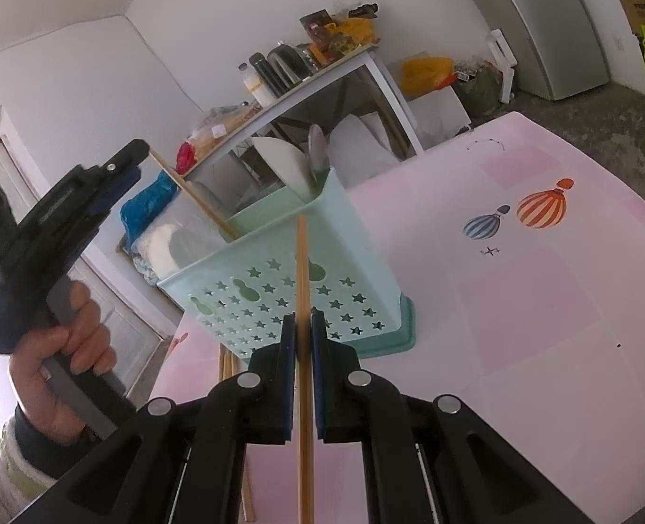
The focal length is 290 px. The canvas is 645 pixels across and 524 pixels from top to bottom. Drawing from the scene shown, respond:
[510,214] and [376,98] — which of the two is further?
[376,98]

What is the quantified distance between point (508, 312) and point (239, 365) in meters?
0.280

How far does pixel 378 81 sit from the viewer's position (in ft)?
2.736

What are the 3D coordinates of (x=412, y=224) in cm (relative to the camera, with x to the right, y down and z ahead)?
(11.0, -4.5, 33.9)

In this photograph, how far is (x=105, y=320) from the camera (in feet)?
4.785

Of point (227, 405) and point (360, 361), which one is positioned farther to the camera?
point (360, 361)

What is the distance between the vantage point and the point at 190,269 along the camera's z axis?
0.198 metres

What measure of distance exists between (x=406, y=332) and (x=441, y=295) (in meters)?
0.051

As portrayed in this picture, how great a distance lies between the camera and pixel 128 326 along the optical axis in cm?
158.5

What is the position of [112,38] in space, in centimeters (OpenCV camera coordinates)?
(-184.0, -200.9, 148.1)

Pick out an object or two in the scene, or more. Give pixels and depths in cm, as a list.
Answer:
- pink table [540,272]: 18.5 cm
- white spoon [281,163]: 15.6 cm
- mint-green utensil basket [351,291]: 18.7 cm

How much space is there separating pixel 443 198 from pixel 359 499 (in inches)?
13.03

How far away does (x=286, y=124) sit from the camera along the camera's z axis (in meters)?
1.933

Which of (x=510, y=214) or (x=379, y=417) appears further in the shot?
(x=510, y=214)

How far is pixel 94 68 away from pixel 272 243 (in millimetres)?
2588

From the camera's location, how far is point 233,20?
64.27 inches

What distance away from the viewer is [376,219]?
39.8cm

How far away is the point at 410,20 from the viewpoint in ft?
4.732
